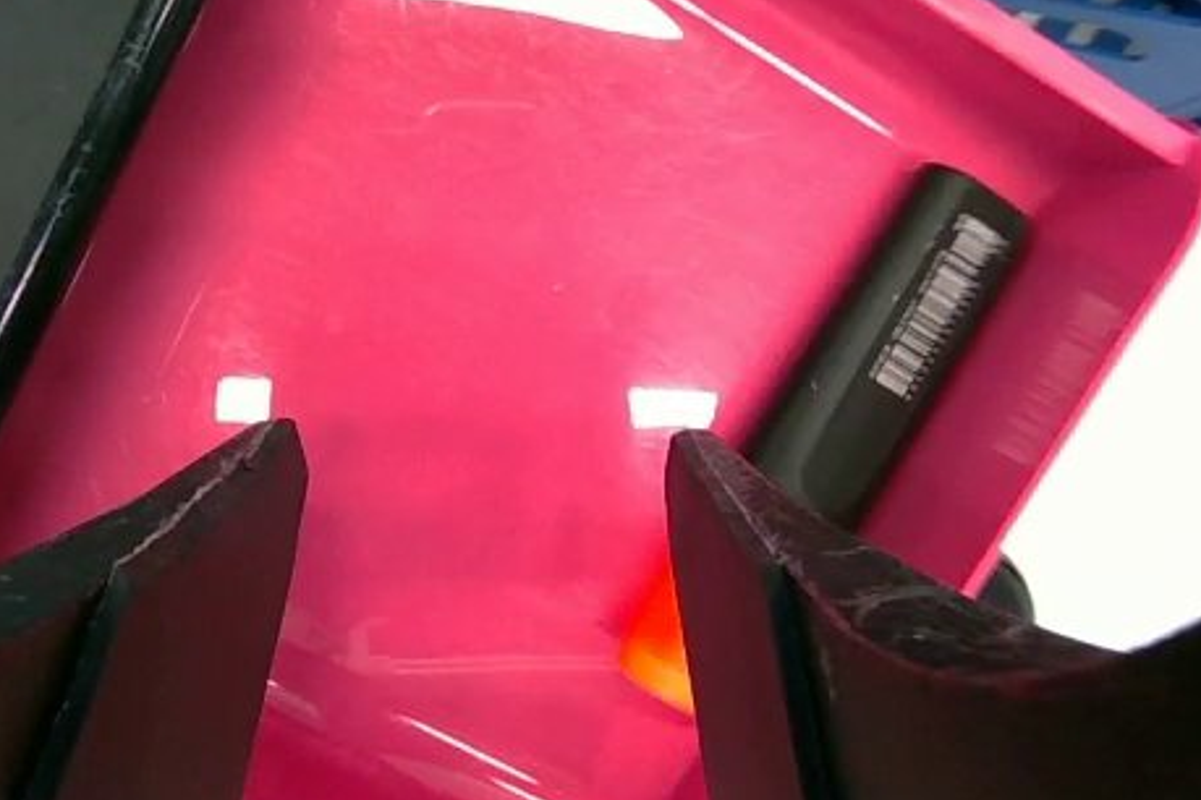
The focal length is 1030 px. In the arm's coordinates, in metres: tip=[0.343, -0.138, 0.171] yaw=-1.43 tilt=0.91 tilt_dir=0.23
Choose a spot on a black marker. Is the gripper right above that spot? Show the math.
Black marker: pixel (890, 351)
Where the gripper would land: (513, 430)
Offset right in the image ≈ 0.066 m
Offset up in the image ≈ 0.014 m
Image right, in the arm's axes = (cos(yaw), sin(yaw)) = (cos(-1.43), sin(-1.43)) = (0.140, -0.990)
Image up, in the arm's axes = (-sin(yaw), cos(yaw)) = (0.990, 0.140)
Move = offset right × image right + offset up × image up = 0.066 × (0.140, -0.990) + 0.014 × (0.990, 0.140) = (0.023, -0.063) m
Goal = tip + move = (0.343, -0.138) + (0.023, -0.063) = (0.366, -0.201) m
Distance to move = √(0.023² + (-0.063)²) = 0.067 m
Lined up (within 0.02 m)? 0.067 ≥ 0.02, so no
